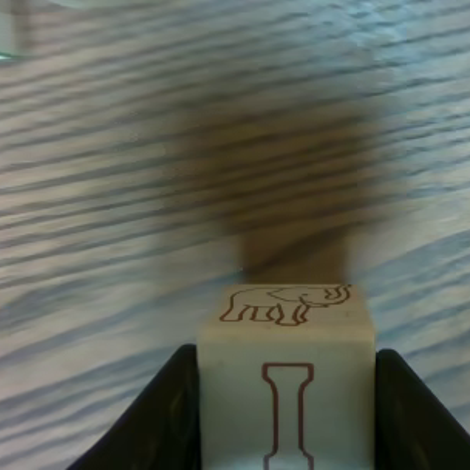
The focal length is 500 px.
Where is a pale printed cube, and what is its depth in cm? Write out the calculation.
Location: (288, 336)
Edges: (200, 377), (373, 377)
Apparent size = 373 - 200 = 173 px
Real size ≈ 2.8 cm
Depth = focal length * real size / apparent size = 500 * 2.8 / 173 = 8.1 cm
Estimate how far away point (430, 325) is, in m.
0.13
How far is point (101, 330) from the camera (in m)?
0.13
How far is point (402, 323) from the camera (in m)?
0.13
